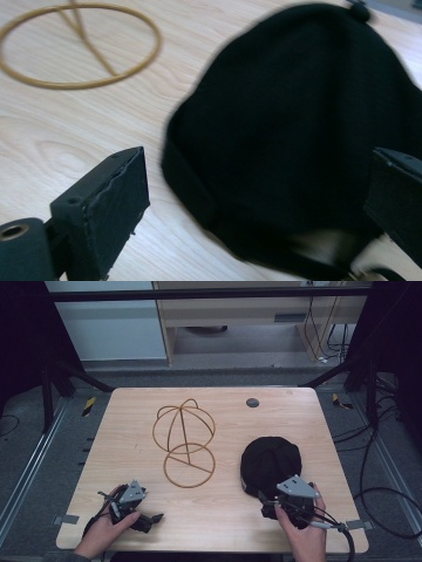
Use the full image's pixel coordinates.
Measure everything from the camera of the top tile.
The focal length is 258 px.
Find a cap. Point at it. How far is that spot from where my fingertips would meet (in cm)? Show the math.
Where the fingertips would meet: pixel (253, 156), depth ≈ 11.2 cm
Cap: pixel (303, 124), depth ≈ 13.6 cm
Ahead = object depth - fingertip depth = 13.6 - 11.2 = 2.4 cm
Right of the fingertips ≈ 2.8 cm
Down from the fingertips ≈ -1.6 cm
Distance = √(ahead² + right² + down²) = √(2.4² + 2.8² + (-1.6)²) = 4.0 cm
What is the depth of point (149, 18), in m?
0.321
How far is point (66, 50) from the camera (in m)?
0.262
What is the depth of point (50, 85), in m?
0.225
